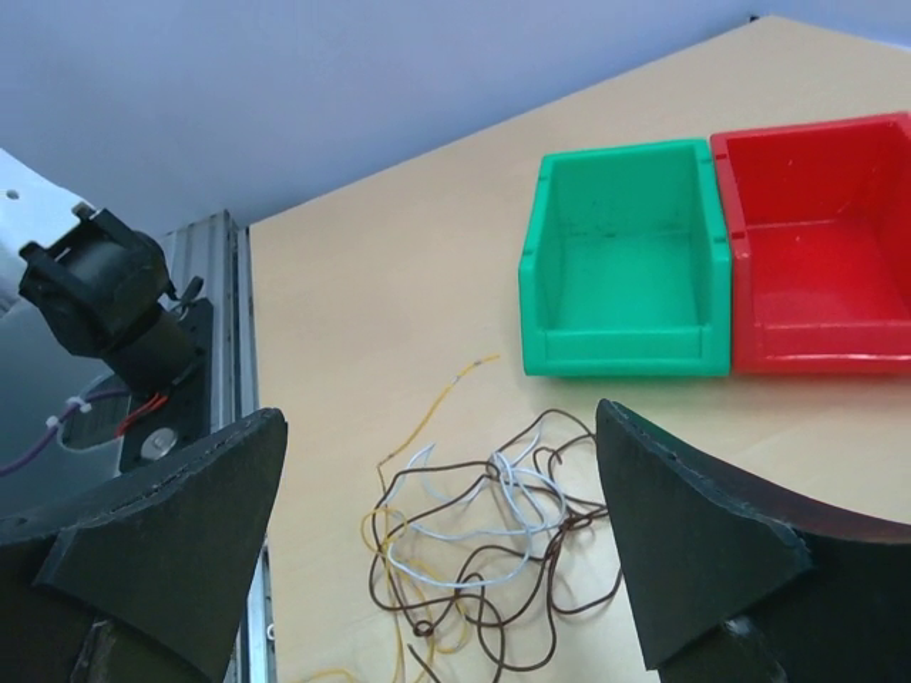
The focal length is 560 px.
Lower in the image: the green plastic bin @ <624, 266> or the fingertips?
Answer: The fingertips.
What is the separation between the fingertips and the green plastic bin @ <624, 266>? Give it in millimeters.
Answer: 328
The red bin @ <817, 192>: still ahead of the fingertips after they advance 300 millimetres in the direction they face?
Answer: No.
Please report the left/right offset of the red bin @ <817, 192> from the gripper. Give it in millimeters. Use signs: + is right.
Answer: 263
